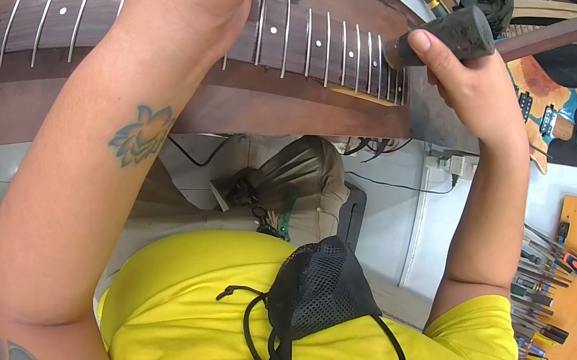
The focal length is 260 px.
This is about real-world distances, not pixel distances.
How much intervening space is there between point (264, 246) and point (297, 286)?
0.159 meters

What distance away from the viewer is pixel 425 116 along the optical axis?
0.359m

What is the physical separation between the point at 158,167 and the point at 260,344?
13.62 inches

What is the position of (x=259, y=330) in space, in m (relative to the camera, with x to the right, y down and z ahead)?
(-0.028, 0.148, 0.222)

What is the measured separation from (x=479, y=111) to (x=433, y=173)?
69.9cm

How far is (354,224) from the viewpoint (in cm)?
101.7

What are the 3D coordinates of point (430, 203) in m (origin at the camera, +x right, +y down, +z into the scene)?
(0.488, 0.085, 0.792)

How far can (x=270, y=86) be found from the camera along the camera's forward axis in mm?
200

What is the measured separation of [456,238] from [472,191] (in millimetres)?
83

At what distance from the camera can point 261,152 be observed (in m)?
1.050

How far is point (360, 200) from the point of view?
39.95 inches

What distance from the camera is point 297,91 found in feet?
0.703

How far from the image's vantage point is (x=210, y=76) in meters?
0.174

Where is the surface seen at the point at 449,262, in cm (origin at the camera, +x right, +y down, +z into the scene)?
(23.8, 12.3, 31.5)

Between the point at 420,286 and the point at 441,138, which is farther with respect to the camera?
the point at 420,286

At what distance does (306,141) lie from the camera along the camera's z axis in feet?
2.094

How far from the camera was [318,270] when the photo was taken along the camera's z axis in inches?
9.78

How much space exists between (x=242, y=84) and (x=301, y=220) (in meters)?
0.366

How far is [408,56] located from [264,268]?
0.947 ft
